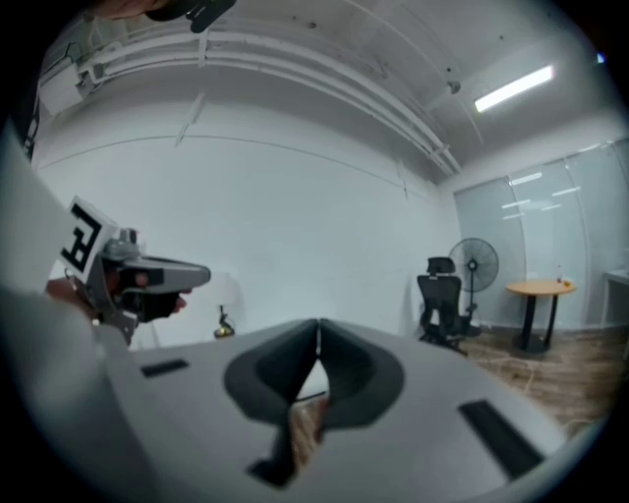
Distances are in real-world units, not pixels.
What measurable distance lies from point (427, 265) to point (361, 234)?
1291mm

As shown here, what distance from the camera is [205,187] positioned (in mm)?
838

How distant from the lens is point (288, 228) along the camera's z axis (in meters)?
1.061

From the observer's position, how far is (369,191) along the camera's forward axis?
1475 mm

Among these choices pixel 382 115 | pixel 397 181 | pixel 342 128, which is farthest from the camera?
pixel 397 181

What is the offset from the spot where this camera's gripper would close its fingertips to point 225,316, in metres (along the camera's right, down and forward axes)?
(-0.530, 0.355, 0.625)

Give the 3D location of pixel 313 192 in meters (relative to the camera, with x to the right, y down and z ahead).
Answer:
(-0.040, -0.460, 1.188)

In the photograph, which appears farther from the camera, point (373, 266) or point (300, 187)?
point (373, 266)

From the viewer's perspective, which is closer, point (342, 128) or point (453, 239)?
point (342, 128)

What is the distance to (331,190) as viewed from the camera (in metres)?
1.270

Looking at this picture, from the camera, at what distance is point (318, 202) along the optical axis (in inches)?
47.07

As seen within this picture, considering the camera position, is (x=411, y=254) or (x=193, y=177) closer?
(x=193, y=177)

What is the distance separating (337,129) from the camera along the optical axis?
1.451 meters

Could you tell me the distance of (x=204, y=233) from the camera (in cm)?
81.6

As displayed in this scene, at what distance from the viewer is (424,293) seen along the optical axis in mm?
1425

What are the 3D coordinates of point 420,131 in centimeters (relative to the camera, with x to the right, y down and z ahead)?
(136.0, -154.3, 141.8)

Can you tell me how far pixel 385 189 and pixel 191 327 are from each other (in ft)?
7.244

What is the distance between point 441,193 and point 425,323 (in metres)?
2.456

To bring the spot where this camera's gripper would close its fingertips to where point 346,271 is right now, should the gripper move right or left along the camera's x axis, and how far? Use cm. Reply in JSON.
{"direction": "right", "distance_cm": 24.9}

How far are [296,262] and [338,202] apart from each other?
655mm

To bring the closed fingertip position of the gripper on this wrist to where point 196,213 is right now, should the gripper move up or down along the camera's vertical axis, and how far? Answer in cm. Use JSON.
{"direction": "up", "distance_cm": 27.3}

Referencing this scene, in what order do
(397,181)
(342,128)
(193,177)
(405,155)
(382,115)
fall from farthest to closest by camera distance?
1. (405,155)
2. (397,181)
3. (342,128)
4. (382,115)
5. (193,177)

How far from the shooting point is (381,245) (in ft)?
4.730

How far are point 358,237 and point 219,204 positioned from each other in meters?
1.145

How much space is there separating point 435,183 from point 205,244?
3.692m

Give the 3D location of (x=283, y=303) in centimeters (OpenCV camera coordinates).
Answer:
(-23.7, 38.9, 97.2)

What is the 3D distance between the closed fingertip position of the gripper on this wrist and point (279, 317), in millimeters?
980
